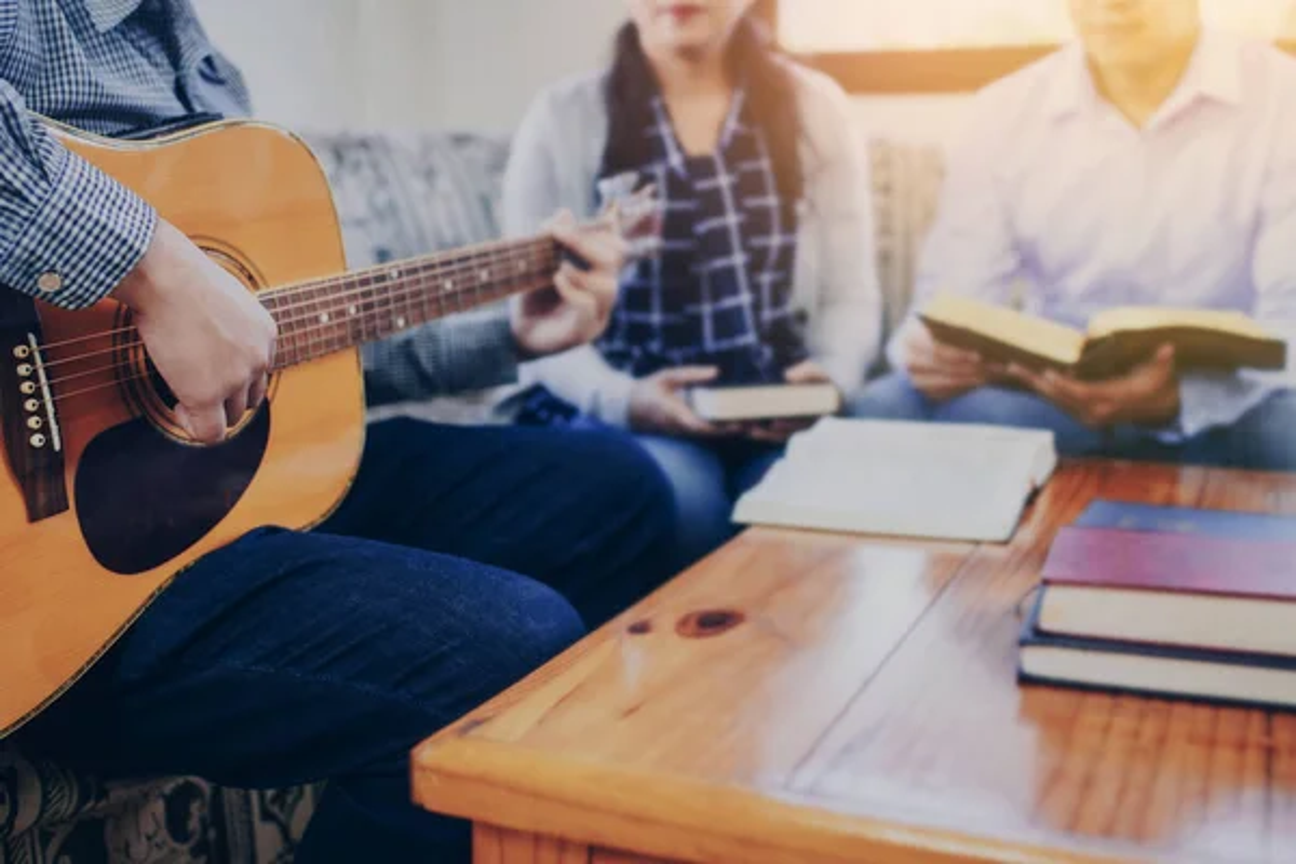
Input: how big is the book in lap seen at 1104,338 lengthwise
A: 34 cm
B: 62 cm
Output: A
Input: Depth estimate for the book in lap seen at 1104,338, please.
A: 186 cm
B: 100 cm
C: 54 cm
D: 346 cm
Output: A
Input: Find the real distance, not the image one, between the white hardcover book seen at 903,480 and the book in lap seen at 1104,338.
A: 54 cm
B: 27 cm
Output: B
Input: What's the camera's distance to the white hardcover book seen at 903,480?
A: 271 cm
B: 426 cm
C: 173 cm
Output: C
